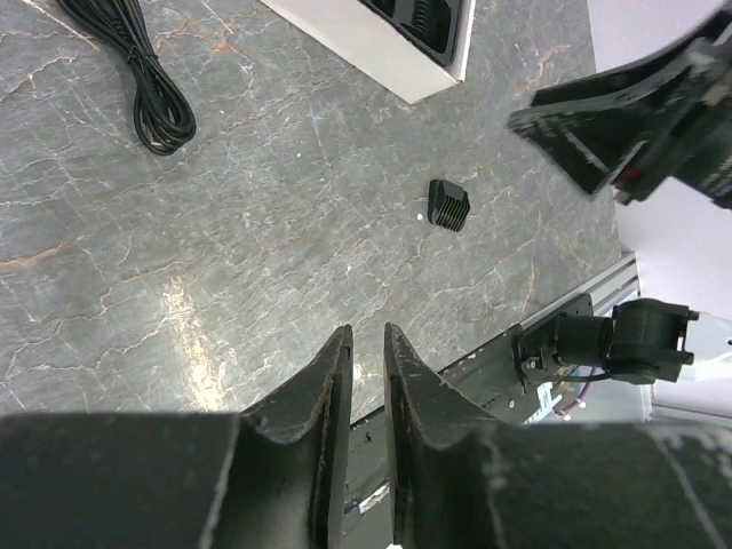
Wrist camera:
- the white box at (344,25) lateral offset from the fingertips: Left: 2 centimetres.
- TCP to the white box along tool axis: 27 centimetres.
